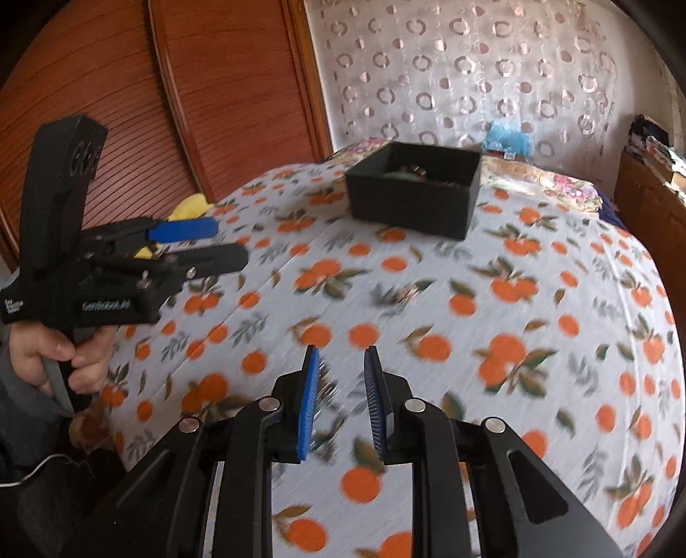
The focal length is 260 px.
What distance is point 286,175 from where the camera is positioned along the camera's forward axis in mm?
444

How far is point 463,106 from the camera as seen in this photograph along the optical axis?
4.730 ft

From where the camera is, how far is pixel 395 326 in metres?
0.18

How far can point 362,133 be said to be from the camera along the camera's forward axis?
79.08 inches

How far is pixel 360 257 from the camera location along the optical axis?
24.0cm

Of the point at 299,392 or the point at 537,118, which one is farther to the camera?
the point at 537,118

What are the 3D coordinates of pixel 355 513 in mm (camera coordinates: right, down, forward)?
(7, 115, 100)

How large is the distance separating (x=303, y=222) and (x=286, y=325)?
149mm

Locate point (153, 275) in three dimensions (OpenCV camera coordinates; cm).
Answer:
(-8.9, -0.7, 10.2)

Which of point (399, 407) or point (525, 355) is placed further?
point (525, 355)

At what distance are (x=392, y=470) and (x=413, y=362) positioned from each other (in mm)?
69

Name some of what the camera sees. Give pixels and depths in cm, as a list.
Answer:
- wooden wardrobe (193,99): 63.9 cm

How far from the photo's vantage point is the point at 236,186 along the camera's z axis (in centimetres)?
95.7

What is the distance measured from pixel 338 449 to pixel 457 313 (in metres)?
0.12

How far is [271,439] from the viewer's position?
2.50 inches

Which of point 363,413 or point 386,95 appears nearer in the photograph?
point 363,413

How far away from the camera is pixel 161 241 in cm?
17.5

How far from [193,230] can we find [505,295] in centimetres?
25.7
